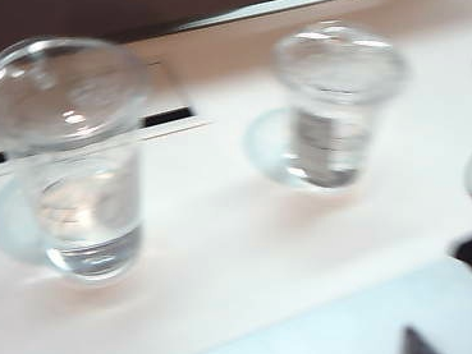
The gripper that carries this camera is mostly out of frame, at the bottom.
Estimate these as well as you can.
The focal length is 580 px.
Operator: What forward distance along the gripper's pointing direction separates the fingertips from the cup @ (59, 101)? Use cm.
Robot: 22 cm
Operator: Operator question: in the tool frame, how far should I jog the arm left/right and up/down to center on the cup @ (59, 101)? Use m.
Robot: 0.08 m left, 0.07 m down
